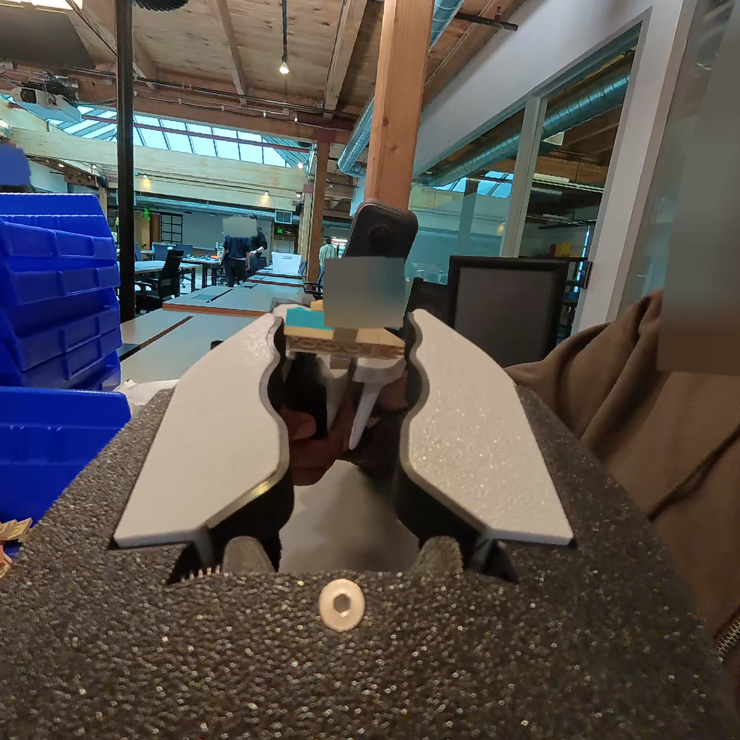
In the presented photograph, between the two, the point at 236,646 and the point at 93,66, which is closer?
the point at 236,646

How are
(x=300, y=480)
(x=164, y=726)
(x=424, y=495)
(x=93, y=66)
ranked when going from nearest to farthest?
(x=164, y=726)
(x=424, y=495)
(x=300, y=480)
(x=93, y=66)

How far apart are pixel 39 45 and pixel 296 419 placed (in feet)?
2.424

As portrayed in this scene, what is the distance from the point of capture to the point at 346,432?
0.779ft

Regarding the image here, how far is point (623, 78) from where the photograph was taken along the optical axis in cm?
271.5

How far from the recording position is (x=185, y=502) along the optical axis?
0.066m

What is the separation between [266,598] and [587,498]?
0.183ft

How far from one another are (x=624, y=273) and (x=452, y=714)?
7.894ft

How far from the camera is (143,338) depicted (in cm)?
110.1

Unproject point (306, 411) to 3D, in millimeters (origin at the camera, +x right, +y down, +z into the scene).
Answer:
(-37, 23, 219)

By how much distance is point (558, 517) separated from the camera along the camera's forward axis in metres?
0.068

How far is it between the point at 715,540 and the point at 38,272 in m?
0.527

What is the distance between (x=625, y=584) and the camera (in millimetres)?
60

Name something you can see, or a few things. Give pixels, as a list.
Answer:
- tan-and-teal brick assembly [334,340]

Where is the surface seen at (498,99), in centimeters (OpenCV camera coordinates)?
(109.4, -233.7, 322.4)

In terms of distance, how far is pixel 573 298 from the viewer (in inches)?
104.67

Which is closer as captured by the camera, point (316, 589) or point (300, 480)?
point (316, 589)

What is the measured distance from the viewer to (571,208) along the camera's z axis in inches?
175.36
